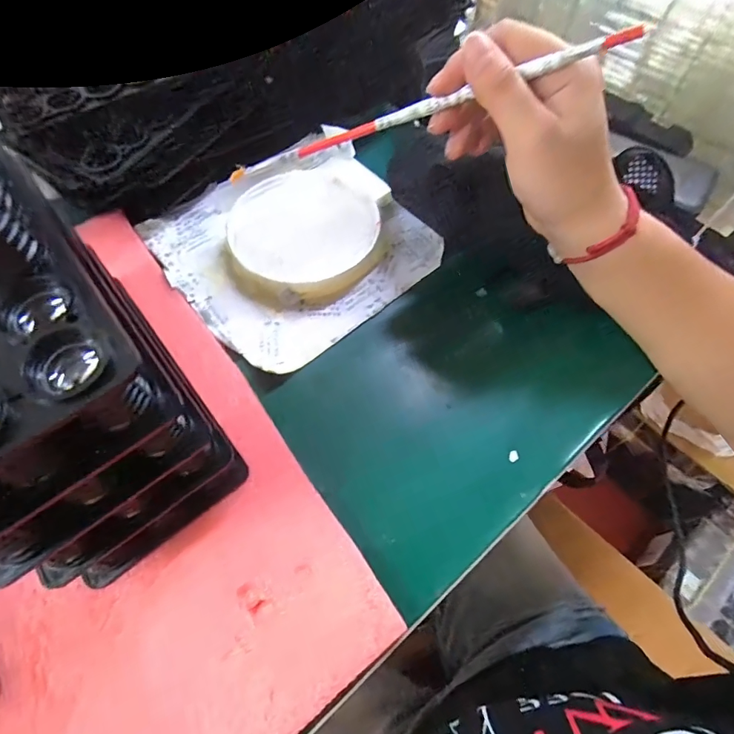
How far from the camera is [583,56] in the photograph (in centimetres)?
19.7

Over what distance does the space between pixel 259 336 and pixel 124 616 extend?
183 mm

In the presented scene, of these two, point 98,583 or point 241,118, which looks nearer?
point 98,583

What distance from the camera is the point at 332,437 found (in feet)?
0.992

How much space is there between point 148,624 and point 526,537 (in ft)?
1.453

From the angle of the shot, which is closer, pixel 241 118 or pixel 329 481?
pixel 329 481

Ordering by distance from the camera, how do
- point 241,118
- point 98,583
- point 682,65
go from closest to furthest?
point 98,583, point 682,65, point 241,118

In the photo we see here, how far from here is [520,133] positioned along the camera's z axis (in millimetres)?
209

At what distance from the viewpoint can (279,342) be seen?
30.7 centimetres

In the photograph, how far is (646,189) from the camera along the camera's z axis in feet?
0.987

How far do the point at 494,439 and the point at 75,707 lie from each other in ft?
0.904

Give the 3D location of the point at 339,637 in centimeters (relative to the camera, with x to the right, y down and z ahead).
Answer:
(-1.4, 13.8, 21.7)

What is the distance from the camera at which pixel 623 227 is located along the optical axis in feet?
0.758

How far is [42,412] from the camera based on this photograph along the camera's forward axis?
0.422ft

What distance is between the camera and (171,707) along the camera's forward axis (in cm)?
20.4

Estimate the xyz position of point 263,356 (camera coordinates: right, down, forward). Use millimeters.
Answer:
(-73, -7, 299)

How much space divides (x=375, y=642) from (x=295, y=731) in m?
0.052

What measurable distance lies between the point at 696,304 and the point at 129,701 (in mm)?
379

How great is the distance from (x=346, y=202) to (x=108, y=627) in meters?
0.319

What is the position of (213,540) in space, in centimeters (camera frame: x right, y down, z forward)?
(-8.7, 9.8, 24.0)

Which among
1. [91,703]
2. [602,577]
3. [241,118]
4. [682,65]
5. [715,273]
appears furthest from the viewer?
[602,577]

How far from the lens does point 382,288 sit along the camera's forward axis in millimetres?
328

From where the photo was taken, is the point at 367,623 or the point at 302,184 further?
the point at 302,184
